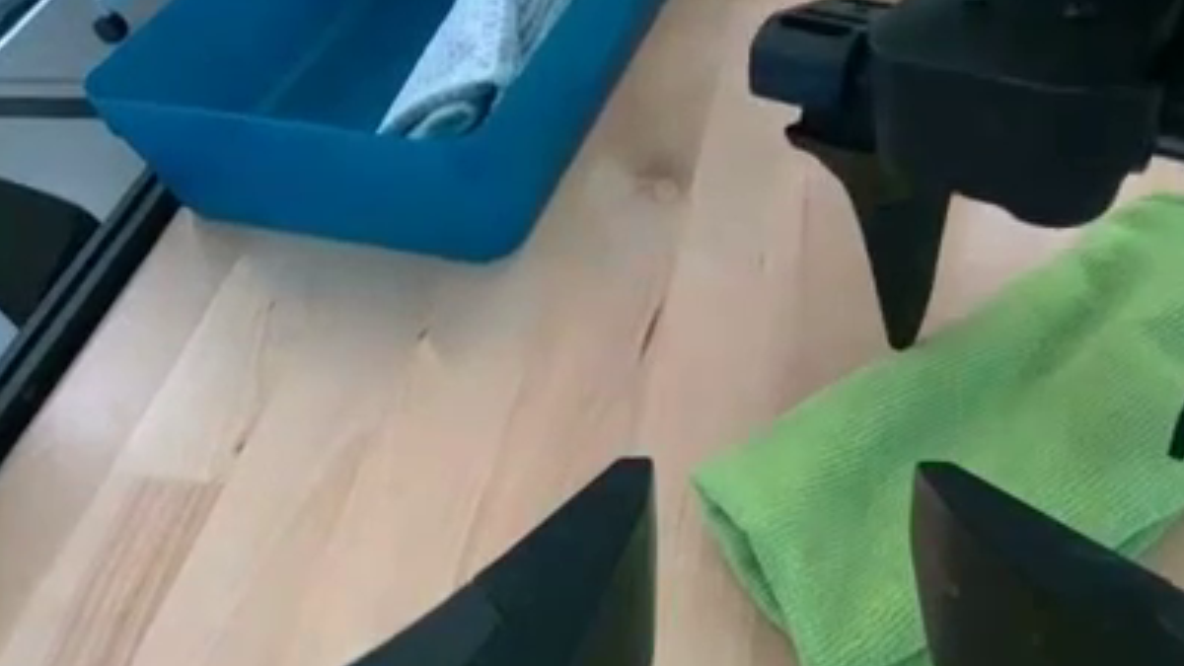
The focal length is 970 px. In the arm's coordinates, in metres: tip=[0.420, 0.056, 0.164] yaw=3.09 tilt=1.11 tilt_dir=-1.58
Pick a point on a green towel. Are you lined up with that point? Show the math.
Green towel: pixel (1037, 395)
Going straight down, the gripper lands: below the picture
Gap right in the picture ≈ 0.094 m
Gap up in the picture ≈ 0.148 m
Picture right, in the arm's axes = (cos(yaw), sin(yaw)) = (cos(3.09), sin(3.09)) = (-0.999, 0.052)
Picture up, in the arm's axes = (-sin(yaw), cos(yaw)) = (-0.052, -0.999)
Move = gap right × picture right + gap up × picture up = 0.094 × (-0.999, 0.052) + 0.148 × (-0.052, -0.999) = (-0.102, -0.143) m
Target = tip + move = (0.420, 0.056) + (-0.102, -0.143) = (0.318, -0.087) m
Distance to move = √((-0.102)² + (-0.143)²) = 0.176 m
Lined up (within 0.02 m)? 0.176 ≥ 0.02, so no
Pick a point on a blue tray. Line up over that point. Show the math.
Blue tray: pixel (247, 90)
Going straight down, the gripper lands: below the picture
Gap right in the picture ≈ -0.227 m
Gap up in the picture ≈ 0.343 m
Picture right, in the arm's axes = (cos(yaw), sin(yaw)) = (cos(3.09), sin(3.09)) = (-0.999, 0.052)
Picture up, in the arm's axes = (-sin(yaw), cos(yaw)) = (-0.052, -0.999)
Move = gap right × picture right + gap up × picture up = -0.227 × (-0.999, 0.052) + 0.343 × (-0.052, -0.999) = (0.209, -0.354) m
Target = tip + move = (0.420, 0.056) + (0.209, -0.354) = (0.629, -0.298) m
Distance to move = √(0.209² + (-0.354)²) = 0.411 m
Lined up before moving (within 0.02 m)? 0.411 ≥ 0.02, so no
